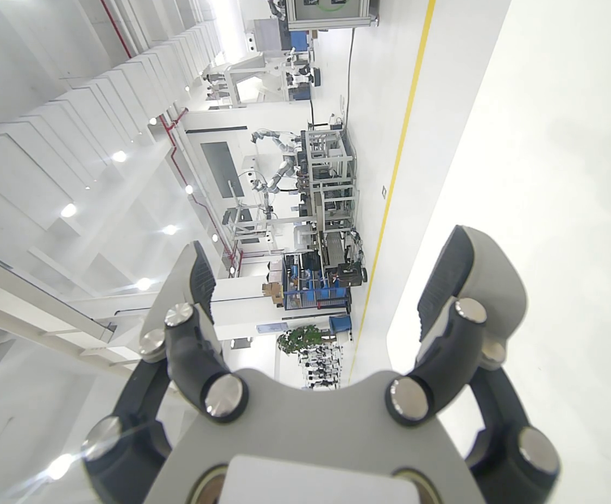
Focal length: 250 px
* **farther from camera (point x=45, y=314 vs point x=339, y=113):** point x=339, y=113
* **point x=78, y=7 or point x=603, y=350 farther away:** point x=78, y=7
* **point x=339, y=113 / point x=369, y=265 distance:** 3.03 m
